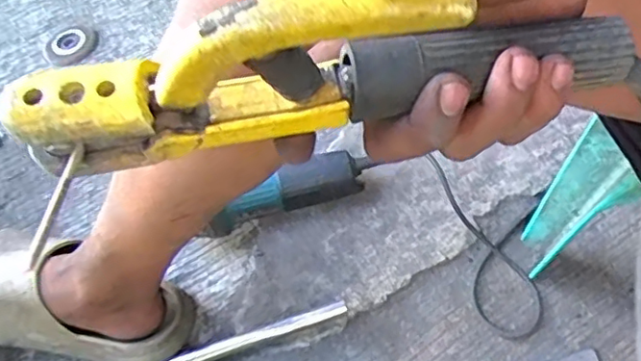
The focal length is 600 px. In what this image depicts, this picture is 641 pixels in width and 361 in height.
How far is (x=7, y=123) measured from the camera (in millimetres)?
219

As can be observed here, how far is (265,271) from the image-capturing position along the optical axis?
71.5cm

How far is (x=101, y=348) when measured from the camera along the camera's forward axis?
648 mm

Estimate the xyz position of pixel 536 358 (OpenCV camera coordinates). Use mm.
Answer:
(232, 190, 639)

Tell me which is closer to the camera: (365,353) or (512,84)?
(512,84)

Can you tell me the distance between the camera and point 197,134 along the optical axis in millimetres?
241

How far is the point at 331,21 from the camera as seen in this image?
0.594ft

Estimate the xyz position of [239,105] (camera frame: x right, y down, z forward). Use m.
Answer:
(-0.032, -0.030, 0.242)

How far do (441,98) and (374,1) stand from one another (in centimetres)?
6.0

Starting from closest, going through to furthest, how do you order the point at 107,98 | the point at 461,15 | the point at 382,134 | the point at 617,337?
the point at 461,15
the point at 107,98
the point at 382,134
the point at 617,337

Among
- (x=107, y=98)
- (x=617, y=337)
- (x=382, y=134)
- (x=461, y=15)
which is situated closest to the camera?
(x=461, y=15)

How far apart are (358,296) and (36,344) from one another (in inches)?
13.58

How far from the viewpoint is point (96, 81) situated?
22.1 cm

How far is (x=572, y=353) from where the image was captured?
0.64 m

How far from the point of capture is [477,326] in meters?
0.66

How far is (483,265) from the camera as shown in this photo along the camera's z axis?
0.69m

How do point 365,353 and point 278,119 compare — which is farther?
point 365,353

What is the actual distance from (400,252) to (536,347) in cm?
18.0

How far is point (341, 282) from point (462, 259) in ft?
0.47

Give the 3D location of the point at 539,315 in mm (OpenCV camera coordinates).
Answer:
(244, 150, 663)

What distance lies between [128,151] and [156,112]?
0.074 ft

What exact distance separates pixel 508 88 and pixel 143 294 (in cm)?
49.7

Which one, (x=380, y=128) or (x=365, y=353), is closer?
(x=380, y=128)
